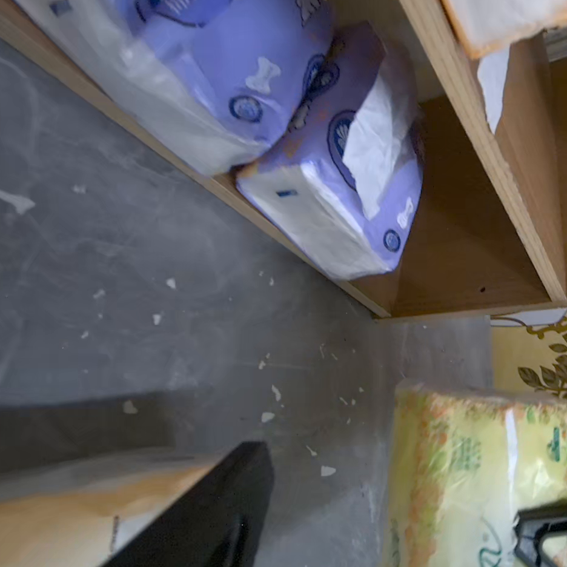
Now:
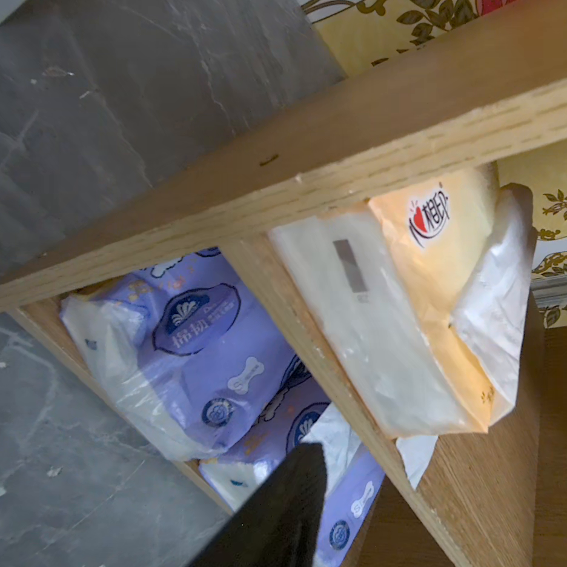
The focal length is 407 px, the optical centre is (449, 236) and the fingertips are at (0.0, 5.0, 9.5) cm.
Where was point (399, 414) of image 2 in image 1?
[491, 7]
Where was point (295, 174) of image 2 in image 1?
out of view
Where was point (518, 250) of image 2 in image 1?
out of view
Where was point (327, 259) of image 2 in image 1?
out of view
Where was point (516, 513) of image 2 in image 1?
[550, 203]
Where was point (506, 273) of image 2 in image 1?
out of view
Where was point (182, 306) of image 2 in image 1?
out of view
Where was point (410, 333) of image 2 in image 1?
out of view
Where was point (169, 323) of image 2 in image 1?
out of view
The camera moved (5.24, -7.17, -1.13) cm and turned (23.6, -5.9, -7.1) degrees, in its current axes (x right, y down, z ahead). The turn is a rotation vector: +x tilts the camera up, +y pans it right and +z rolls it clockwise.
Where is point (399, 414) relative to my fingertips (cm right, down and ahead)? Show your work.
Same point in image 1: (491, 7)
Lens distortion: small, but non-square pixels can throw off triangulation
Depth: about 15.5 cm
Right of the camera: about -1.9 cm
Down from the camera: about 6.3 cm
Offset = (right, down, depth) - fingertips = (-1.9, 6.3, 15.5) - (0.0, 5.0, 9.5) = (-1.9, 1.3, 6.0) cm
Would the fingertips close on that exact spot? no
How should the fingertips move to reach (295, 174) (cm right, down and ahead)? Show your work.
Same point in image 1: out of view, so can't triangulate
Depth: about 10.8 cm
Right of the camera = (x - centre x) * depth / focal length = (295 - 449) * 10.8 / 407 = -4.1 cm
Down from the camera = (y - centre y) * depth / focal length = (174 - 236) * 10.8 / 407 = -1.6 cm
Offset = (right, down, depth) - fingertips = (-4.1, -1.6, 10.8) - (0.0, 5.0, 9.5) = (-4.1, -6.6, 1.3) cm
Would the fingertips close on that exact spot? no
